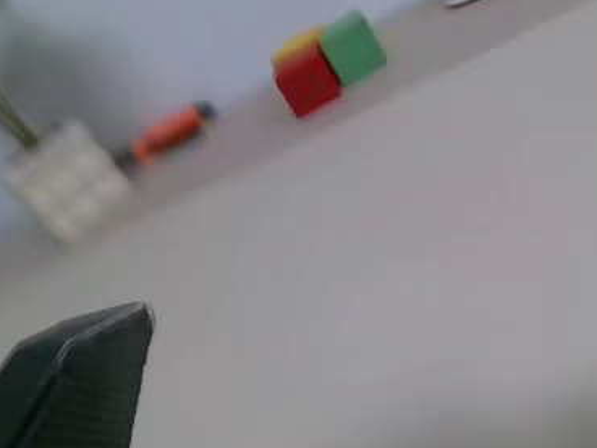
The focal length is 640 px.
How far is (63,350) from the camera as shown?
73mm

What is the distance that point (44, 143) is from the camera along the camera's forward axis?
593 mm

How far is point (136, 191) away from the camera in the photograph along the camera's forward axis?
0.60 metres

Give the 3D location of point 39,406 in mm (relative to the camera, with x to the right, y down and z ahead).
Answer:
(-26, 19, 65)

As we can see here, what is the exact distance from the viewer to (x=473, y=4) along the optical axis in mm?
504

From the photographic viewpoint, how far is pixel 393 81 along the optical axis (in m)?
0.46

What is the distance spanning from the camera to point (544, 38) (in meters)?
0.38

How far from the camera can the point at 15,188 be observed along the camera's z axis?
1.851ft

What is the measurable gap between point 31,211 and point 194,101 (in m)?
0.20

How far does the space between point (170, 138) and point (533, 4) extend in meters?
0.36

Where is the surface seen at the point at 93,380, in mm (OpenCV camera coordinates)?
(-25, 19, 77)

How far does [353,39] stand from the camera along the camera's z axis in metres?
0.49

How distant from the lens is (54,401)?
0.07 m

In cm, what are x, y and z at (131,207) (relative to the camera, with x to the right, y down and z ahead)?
(-14.6, -1.4, 57.4)
